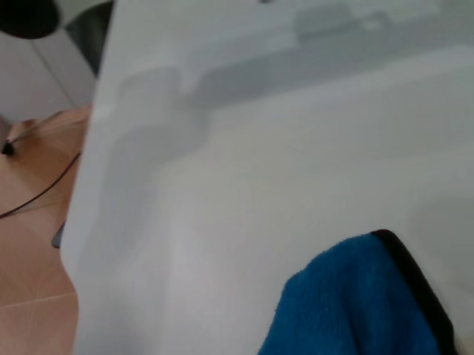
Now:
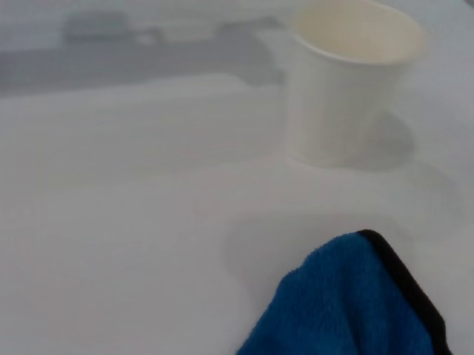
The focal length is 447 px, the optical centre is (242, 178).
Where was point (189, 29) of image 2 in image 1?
[412, 9]
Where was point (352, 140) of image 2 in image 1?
out of view
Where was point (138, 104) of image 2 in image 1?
[375, 90]
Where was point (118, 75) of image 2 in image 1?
[350, 64]
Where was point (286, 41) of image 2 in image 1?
out of view
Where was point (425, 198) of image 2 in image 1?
out of view
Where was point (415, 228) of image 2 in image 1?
out of view
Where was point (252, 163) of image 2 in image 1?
out of view
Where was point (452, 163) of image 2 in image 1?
out of view
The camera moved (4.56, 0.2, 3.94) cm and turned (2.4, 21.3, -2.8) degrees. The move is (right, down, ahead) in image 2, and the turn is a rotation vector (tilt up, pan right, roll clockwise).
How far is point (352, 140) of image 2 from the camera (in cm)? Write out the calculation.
Same point in image 1: out of view, so can't triangulate
Depth ~ 28.0 cm
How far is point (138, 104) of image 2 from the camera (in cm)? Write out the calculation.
Same point in image 1: (375, 90)
Lens distortion: small
Without the rotation = (375, 90) rotated by (-2.4, -21.3, 2.8) degrees = (208, 115)
Disparity in x = 208 - 138 = 70 px
Pixels from centre = 208 - 242 = -34 px
Depth = (focal length * move right - pixels from centre * move ahead) / disparity = (447 * 4.56 - (-34) * 3.94) / 70 = (2038.32 - (-133.96)) / 70 = 2172.28 / 70 = 31.0 cm
